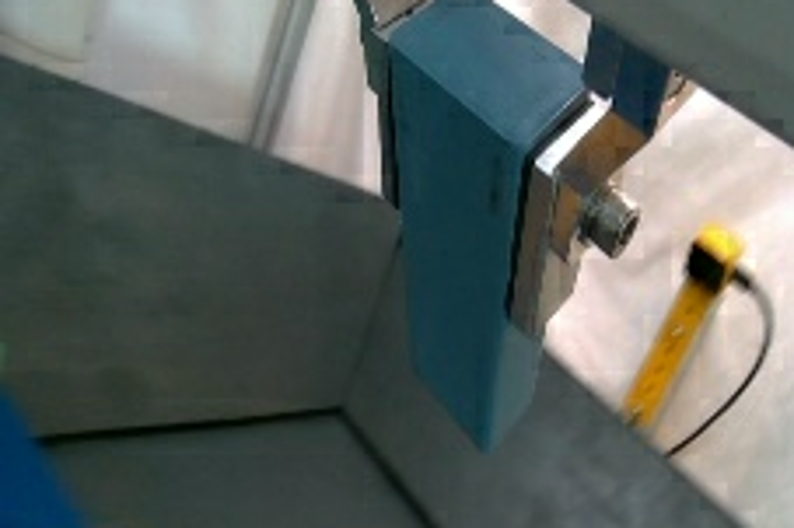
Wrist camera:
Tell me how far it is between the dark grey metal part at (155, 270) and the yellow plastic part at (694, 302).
Approx. 532 millimeters.
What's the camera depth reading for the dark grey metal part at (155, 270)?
Approx. 456 millimeters.
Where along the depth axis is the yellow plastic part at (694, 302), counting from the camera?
Approx. 591 millimeters.
